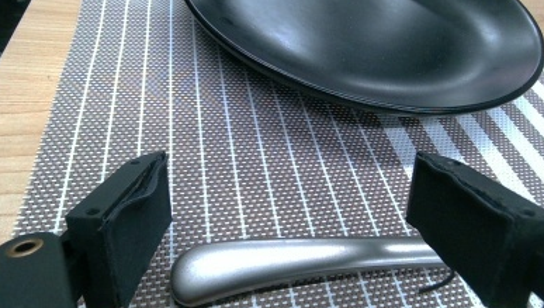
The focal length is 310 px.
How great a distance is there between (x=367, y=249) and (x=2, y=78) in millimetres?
176

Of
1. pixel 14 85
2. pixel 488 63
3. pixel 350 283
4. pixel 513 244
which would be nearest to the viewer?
pixel 513 244

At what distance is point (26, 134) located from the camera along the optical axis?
0.121m

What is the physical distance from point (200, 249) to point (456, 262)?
7.3 centimetres

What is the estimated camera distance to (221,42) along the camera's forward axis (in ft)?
0.437

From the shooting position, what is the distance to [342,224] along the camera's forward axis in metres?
0.119

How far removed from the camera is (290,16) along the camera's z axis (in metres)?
0.191

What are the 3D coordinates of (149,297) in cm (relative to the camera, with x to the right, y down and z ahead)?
(-3.8, 4.5, 9.4)

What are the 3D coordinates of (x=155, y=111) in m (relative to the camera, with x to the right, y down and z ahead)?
(-0.053, -0.019, 0.138)

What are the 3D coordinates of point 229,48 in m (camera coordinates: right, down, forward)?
(-0.019, -0.046, 0.132)

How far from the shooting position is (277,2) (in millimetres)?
198

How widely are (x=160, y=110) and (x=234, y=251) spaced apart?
0.075 metres

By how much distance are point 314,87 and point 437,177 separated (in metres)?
0.060

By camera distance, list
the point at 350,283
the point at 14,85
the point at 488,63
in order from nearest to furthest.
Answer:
the point at 350,283, the point at 14,85, the point at 488,63

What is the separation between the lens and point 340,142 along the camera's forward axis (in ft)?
0.470

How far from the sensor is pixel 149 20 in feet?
0.581

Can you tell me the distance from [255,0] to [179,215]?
148 mm

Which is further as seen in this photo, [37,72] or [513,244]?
[37,72]

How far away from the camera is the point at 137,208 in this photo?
0.070 metres

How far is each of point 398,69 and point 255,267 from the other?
13.7 cm

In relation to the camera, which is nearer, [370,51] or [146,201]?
[146,201]

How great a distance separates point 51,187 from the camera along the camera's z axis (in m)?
0.110

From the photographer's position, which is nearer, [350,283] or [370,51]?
[350,283]
